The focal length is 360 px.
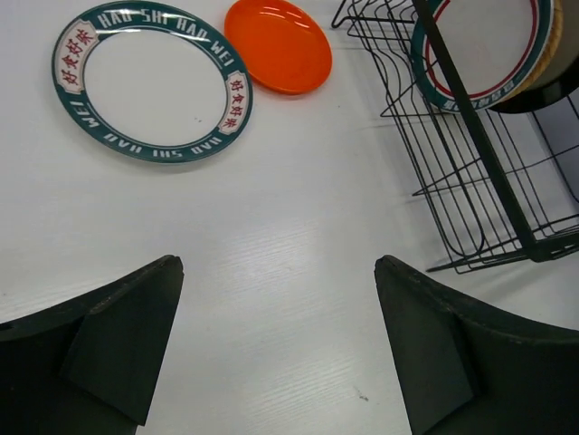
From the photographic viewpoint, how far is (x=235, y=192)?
0.388 m

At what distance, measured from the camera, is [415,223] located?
0.476m

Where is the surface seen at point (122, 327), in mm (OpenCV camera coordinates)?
(-48, 29, 99)

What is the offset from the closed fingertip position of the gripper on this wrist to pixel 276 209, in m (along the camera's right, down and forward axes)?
(-0.012, -0.031, 0.252)

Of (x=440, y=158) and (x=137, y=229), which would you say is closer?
(x=137, y=229)

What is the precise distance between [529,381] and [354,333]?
352 millimetres

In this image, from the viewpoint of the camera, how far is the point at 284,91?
1.452ft

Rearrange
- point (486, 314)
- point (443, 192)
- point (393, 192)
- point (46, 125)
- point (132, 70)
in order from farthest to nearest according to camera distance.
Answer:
point (443, 192) → point (393, 192) → point (132, 70) → point (46, 125) → point (486, 314)

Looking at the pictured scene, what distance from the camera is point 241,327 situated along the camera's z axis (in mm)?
348

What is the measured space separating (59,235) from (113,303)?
0.269 metres

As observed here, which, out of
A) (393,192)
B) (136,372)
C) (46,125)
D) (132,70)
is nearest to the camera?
(136,372)

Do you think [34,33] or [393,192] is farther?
[393,192]

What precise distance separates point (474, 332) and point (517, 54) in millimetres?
515

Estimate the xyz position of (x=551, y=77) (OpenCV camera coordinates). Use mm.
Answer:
(365, -204, 492)

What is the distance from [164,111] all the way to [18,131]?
13.3 centimetres

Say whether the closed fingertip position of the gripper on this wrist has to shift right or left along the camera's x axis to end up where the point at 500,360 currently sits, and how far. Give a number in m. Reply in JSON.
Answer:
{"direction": "right", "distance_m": 0.043}

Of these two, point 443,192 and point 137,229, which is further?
point 443,192

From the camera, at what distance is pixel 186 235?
354 millimetres

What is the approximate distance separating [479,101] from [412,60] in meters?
0.132

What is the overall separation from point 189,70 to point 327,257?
0.268m

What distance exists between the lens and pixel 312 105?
467mm

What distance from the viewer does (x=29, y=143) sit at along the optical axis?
32.2 centimetres

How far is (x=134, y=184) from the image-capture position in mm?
348

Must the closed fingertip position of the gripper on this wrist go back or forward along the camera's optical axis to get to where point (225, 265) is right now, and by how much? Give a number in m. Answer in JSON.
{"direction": "forward", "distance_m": 0.211}

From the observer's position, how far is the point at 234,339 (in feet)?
1.124

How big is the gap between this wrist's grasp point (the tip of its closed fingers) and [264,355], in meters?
0.231

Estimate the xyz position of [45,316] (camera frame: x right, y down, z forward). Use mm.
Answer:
(-58, 22, 83)
